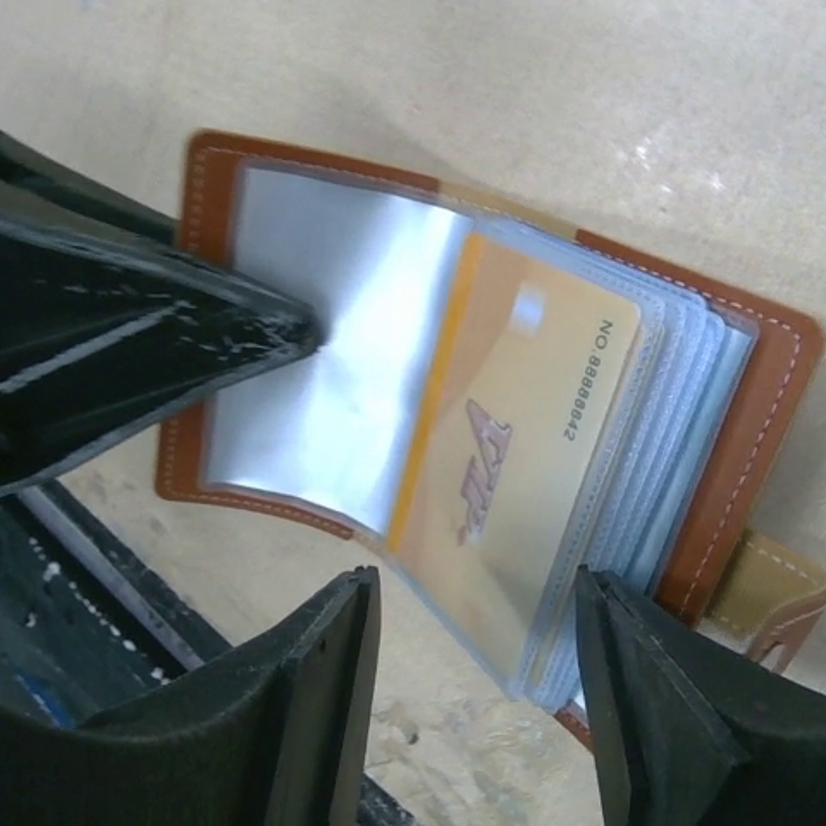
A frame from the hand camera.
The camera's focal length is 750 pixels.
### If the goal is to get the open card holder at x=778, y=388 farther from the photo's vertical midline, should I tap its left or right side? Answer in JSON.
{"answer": "left"}

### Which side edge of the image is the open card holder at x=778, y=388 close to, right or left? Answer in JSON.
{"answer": "right"}

